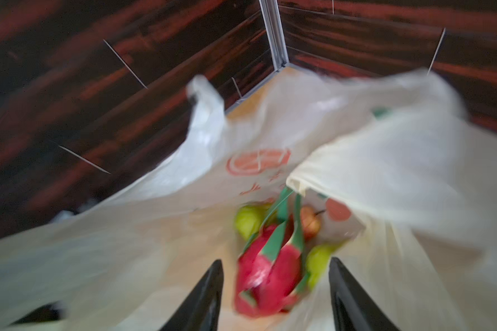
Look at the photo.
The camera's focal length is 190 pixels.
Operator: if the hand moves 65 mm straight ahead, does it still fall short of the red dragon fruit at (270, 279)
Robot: Yep.
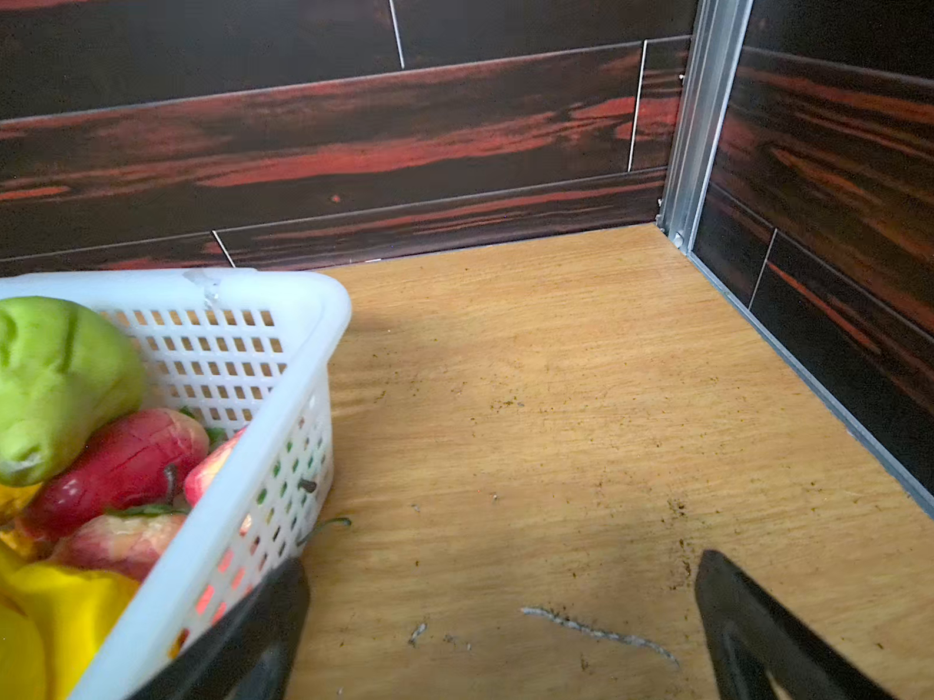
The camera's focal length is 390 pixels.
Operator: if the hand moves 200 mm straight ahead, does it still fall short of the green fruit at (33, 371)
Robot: Nope.
